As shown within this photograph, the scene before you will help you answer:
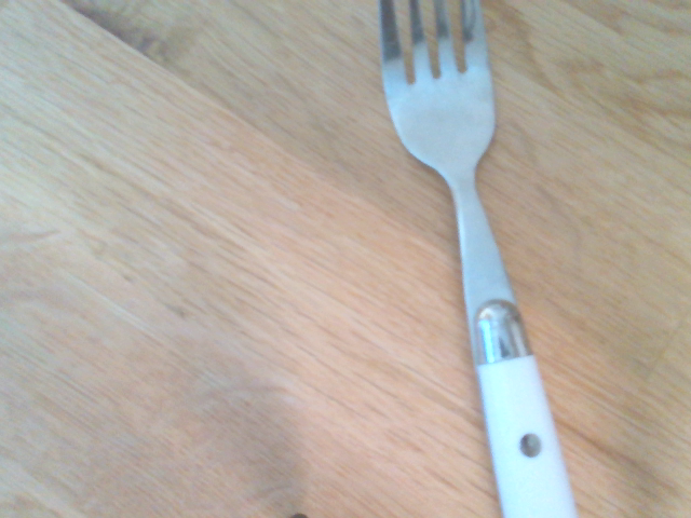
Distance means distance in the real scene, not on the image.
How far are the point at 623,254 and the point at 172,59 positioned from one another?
13.0cm

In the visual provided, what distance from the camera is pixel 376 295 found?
0.168m

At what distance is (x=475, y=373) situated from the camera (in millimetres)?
164

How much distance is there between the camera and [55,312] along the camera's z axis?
0.172 metres

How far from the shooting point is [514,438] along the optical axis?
15.3cm

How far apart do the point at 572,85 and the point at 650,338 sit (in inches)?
2.66

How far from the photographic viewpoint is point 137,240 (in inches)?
6.85

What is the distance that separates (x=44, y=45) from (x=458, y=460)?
0.514 feet

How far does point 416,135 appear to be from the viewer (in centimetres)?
17.3

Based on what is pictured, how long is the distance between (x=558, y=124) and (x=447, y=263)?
47 millimetres

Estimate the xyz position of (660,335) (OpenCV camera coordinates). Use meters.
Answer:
(0.077, 0.020, 0.163)

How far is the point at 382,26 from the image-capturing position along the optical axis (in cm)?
17.9

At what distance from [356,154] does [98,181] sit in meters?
0.070

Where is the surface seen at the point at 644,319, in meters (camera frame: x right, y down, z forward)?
(0.074, 0.017, 0.164)

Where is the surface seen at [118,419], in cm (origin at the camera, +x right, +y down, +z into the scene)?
(-5.8, 4.2, 16.7)

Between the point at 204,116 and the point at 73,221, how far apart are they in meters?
0.045

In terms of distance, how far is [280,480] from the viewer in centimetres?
16.3

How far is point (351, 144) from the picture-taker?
175 millimetres
